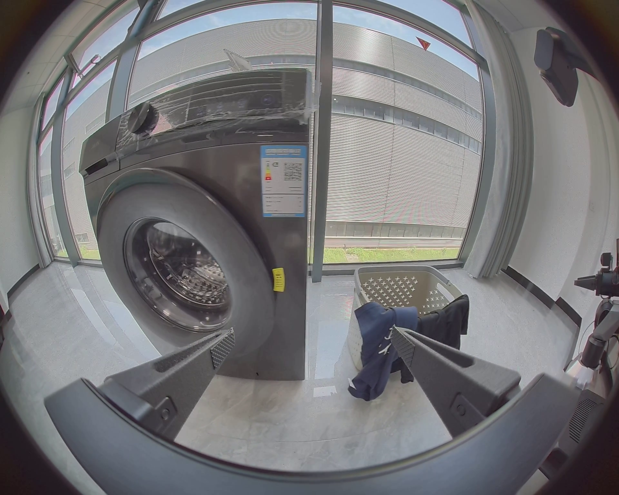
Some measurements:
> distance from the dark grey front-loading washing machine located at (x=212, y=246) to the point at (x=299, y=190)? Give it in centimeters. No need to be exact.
17 cm
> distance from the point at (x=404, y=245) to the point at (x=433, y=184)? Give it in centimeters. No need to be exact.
53 cm
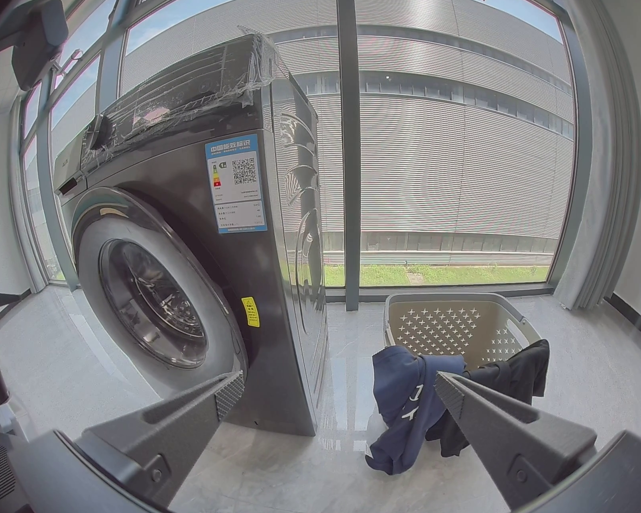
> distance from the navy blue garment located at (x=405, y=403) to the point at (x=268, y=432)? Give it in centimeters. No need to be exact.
45 cm
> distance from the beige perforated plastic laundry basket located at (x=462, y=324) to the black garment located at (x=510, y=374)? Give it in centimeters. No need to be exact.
27 cm
